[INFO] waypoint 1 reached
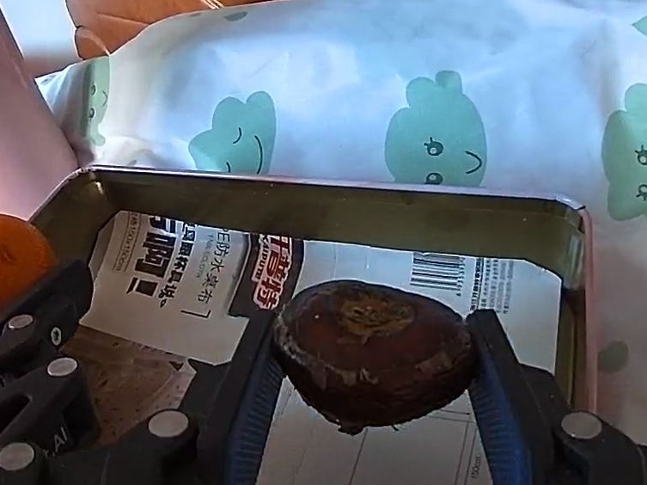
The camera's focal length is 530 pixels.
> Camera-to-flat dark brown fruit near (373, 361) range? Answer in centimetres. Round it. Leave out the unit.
9
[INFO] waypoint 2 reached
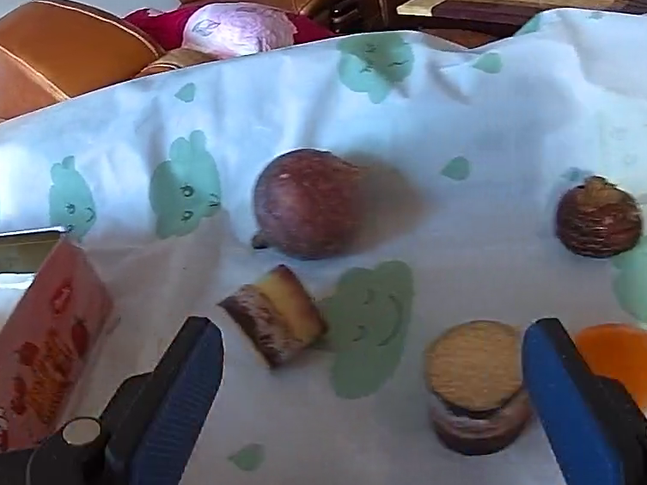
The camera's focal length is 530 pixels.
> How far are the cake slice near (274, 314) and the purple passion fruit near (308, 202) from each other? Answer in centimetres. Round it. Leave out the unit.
5
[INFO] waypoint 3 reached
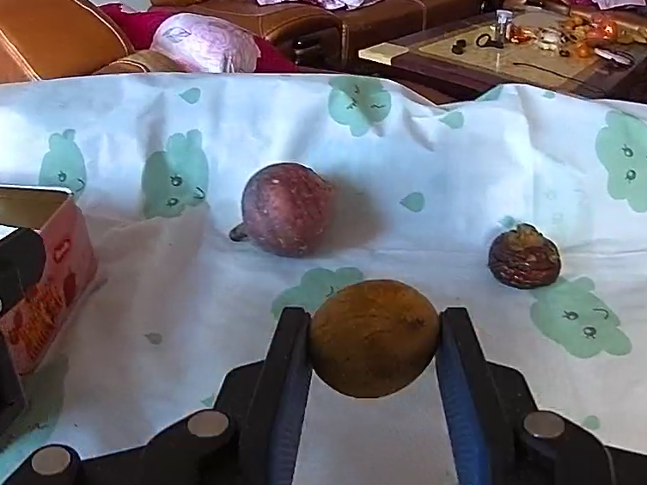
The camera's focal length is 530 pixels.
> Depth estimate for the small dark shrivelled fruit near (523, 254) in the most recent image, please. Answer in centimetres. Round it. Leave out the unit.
26
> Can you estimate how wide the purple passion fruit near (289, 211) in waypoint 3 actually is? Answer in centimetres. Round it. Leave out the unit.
5
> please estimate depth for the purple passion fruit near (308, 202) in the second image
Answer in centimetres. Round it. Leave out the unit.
22
